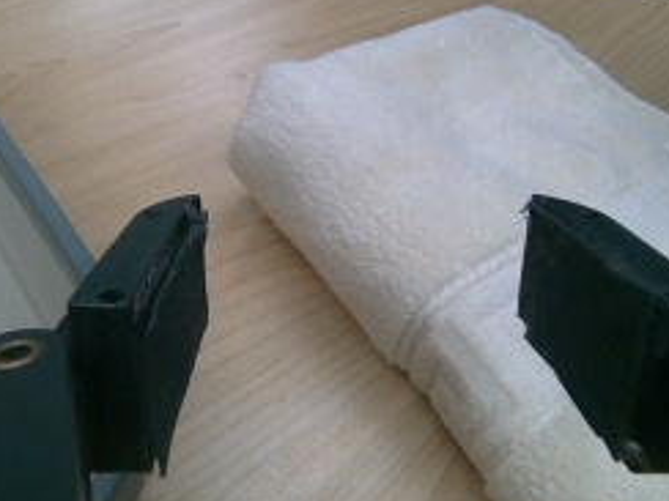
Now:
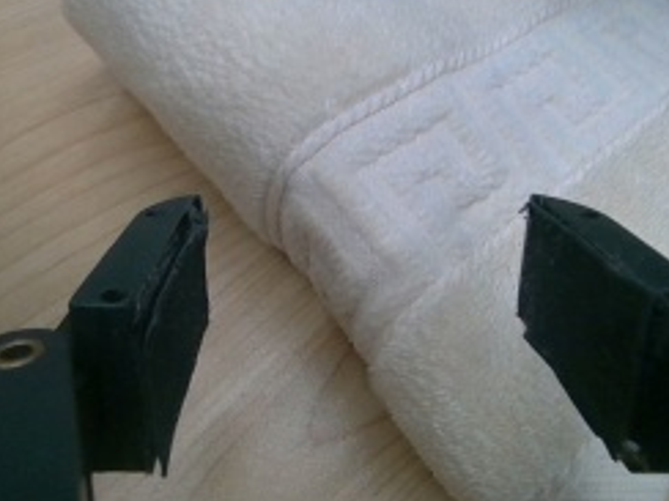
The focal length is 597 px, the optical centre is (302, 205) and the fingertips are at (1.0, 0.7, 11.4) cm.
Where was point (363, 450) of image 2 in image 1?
out of view
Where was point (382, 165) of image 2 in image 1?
[501, 316]
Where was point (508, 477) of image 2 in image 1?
out of view
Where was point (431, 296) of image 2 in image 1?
[542, 424]
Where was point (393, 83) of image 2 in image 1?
[506, 249]
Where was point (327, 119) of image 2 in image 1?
[458, 277]
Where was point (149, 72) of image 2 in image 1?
[309, 223]
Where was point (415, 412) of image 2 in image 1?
out of view
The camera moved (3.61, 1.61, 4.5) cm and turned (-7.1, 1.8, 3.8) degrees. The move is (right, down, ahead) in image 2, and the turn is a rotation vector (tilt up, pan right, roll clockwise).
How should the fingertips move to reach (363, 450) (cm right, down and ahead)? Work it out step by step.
Same point in image 1: out of view, so can't triangulate
Estimated depth ≈ 14.3 cm
Right of the camera = (x − centre x) × depth / focal length = (363 − 302) × 14.3 / 597 = 1.5 cm
Down from the camera = (y − centre y) × depth / focal length = (450 − 205) × 14.3 / 597 = 5.9 cm
From the fingertips = (right, down, depth) − fingertips = (1.5, 5.9, 14.3) − (1.0, 0.7, 11.4) = (0.5, 5.2, 2.9) cm
Between the fingers? no
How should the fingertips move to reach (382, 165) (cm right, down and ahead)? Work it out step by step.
Same point in image 1: (501, 316)
Lens distortion: small
With the camera's turn undone = (501, 316) rotated by (7.1, -1.8, -3.8) degrees = (482, 228)
Parallax in x = 482 − 382 = 100 px
Pixels from centre = 482 − 302 = 180 px
Depth = (focal length × move right − pixels from centre × move ahead) / parallax = (597 × 3.61 − 180 × 4.5) / 100 = (2155.17 − 810) / 100 = 1345.17 / 100 = 13.5 cm
Right of the camera = (x − centre x) × depth / focal length = (382 − 302) × 13.5 / 597 = 1.8 cm
Down from the camera = (y − centre y) × depth / focal length = (165 − 205) × 13.5 / 597 = -0.9 cm
From the fingertips = (right, down, depth) − fingertips = (1.8, -0.9, 13.5) − (1.0, 0.7, 11.4) = (0.8, -1.6, 2.1) cm
Between the fingers? no
